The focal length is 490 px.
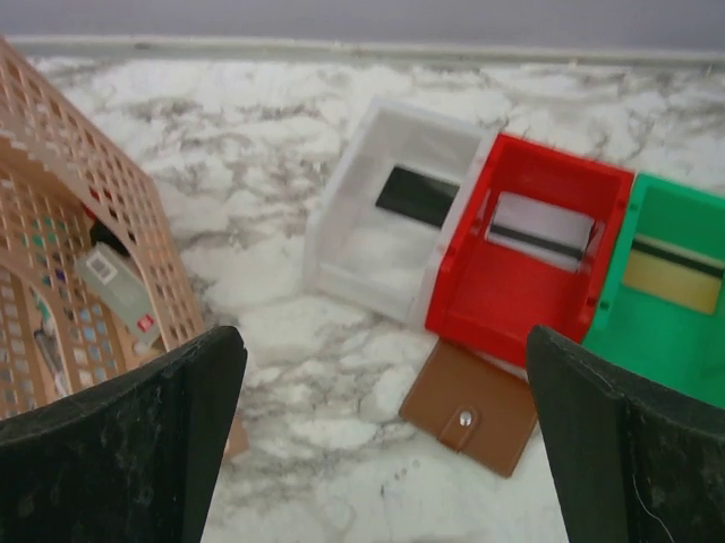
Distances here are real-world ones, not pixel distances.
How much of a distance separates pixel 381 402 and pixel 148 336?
207mm

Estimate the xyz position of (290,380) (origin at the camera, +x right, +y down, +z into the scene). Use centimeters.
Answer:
(-6.5, 10.0, 45.7)

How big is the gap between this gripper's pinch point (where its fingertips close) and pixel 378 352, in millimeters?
308

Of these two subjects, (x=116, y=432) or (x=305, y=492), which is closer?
(x=116, y=432)

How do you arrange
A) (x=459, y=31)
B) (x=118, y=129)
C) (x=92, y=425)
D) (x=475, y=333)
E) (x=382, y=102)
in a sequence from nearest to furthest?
(x=92, y=425) → (x=475, y=333) → (x=382, y=102) → (x=459, y=31) → (x=118, y=129)

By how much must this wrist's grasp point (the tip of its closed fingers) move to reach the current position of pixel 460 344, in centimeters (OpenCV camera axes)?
(8.0, 4.4, 27.8)

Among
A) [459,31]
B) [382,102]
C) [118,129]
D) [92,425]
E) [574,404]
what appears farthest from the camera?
[118,129]

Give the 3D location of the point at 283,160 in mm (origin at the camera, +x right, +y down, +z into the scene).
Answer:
(-85, -122, 546)

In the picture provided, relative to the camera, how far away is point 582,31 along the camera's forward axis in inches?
20.46

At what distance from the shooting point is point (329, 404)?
443 millimetres

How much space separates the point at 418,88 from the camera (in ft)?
1.814

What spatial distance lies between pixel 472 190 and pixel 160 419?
1.143ft

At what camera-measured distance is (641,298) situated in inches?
16.59

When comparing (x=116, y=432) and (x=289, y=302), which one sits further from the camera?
(x=289, y=302)

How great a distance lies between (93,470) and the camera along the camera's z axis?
0.080m

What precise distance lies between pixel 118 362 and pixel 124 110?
1.064ft

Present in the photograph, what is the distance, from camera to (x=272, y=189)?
0.535 metres

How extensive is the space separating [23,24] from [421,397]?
68.9 centimetres

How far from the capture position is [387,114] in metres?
0.457

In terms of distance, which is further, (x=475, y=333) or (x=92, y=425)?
(x=475, y=333)

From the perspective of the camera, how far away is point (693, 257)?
42.4 cm

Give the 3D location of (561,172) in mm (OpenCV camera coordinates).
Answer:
(173, -86, 416)

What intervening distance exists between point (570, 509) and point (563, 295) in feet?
1.161

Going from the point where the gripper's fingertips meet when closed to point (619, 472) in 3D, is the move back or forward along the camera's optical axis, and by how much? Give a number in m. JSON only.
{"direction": "back", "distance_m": 0.067}

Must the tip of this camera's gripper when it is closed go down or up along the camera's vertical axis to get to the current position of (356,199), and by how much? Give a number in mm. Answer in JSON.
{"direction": "up", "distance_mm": 91}

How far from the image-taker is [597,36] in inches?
20.54

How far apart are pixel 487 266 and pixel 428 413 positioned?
0.478 ft
